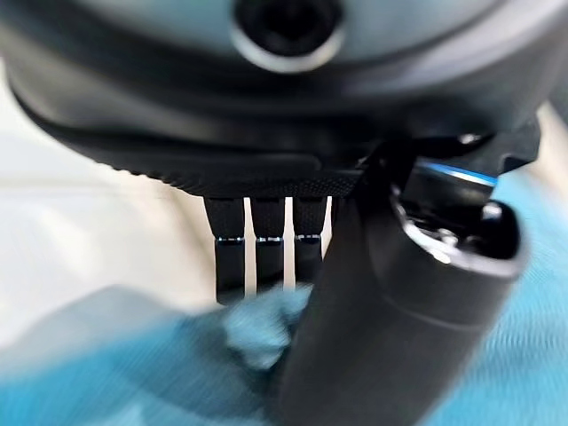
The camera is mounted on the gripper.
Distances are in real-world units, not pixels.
- Distance (the spot at pixel <48, 111>, the spot at pixel <508, 67>): 8.9 cm
- depth of the spot at pixel <48, 111>: 5.6 cm
- lens-to-spot at pixel <79, 85> distance: 5.0 cm
- the spot at pixel <249, 152> camera depth: 6.2 cm
- the spot at pixel <452, 362> camera distance: 6.2 cm
- distance camera to the spot at pixel <340, 27>: 4.1 cm
